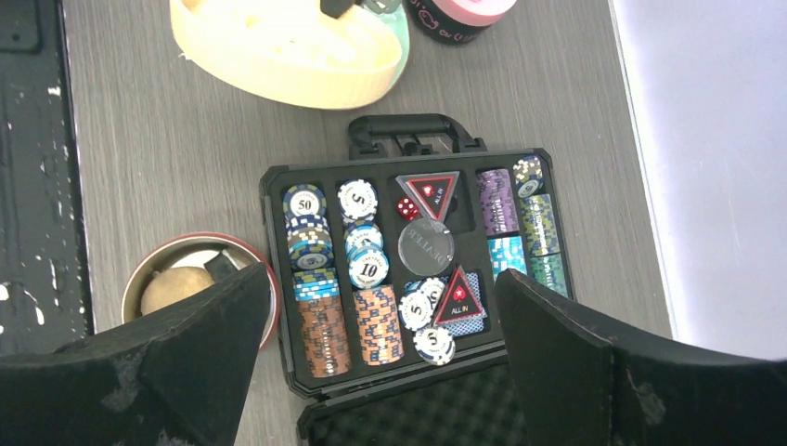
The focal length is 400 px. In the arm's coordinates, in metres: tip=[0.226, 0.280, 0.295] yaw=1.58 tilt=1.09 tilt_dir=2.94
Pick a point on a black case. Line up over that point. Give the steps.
Black case: pixel (345, 392)
Where the gripper would land: (291, 289)
Error right in the image ≈ 0.053 m
Error up in the image ≈ -0.093 m
Image right, in the arm's axes = (cos(yaw), sin(yaw)) = (cos(1.58), sin(1.58)) = (-0.009, 1.000)
Image up, in the arm's axes = (-sin(yaw), cos(yaw)) = (-1.000, -0.009)
Move = error right × image right + error up × image up = 0.053 × (-0.009, 1.000) + (-0.093) × (-1.000, -0.009) = (0.093, 0.054) m
New position = tip + move = (0.226, 0.280) + (0.093, 0.054) = (0.319, 0.334) m
Length of the move = √(0.093² + 0.054²) = 0.108 m
Already lined up (within 0.02 m)? 0.108 ≥ 0.02, so no
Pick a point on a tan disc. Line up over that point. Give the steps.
Tan disc: pixel (178, 282)
Where the gripper would land: (291, 289)
Error right in the image ≈ -0.091 m
Error up in the image ≈ 0.004 m
Image right, in the arm's axes = (cos(yaw), sin(yaw)) = (cos(1.58), sin(1.58)) = (-0.009, 1.000)
Image up, in the arm's axes = (-sin(yaw), cos(yaw)) = (-1.000, -0.009)
Move = error right × image right + error up × image up = -0.091 × (-0.009, 1.000) + 0.004 × (-1.000, -0.009) = (-0.003, -0.091) m
New position = tip + move = (0.226, 0.280) + (-0.003, -0.091) = (0.223, 0.189) m
Length of the move = √((-0.003)² + (-0.091)²) = 0.091 m
Already lined up (within 0.02 m)? 0.091 ≥ 0.02, so no
